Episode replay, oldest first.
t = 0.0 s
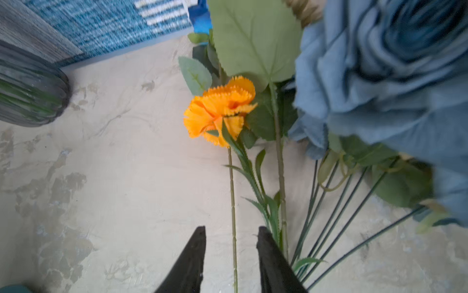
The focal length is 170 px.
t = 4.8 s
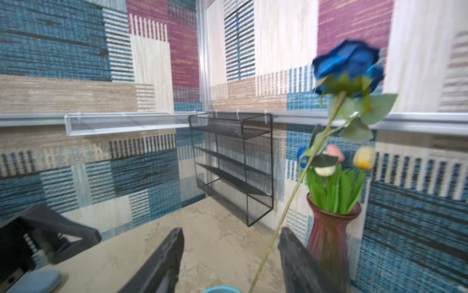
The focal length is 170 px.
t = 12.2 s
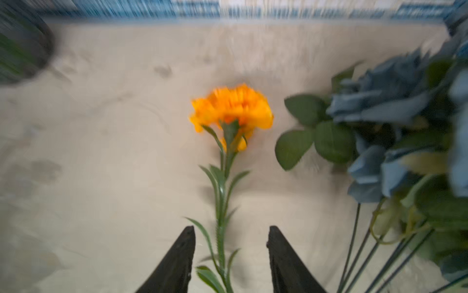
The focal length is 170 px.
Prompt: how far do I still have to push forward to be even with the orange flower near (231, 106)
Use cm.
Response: 6.5

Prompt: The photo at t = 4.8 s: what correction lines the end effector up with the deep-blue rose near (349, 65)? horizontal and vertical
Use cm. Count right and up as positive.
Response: [12.5, 8.0]

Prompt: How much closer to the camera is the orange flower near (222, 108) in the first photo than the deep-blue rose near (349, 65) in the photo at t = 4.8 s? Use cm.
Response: 5.3

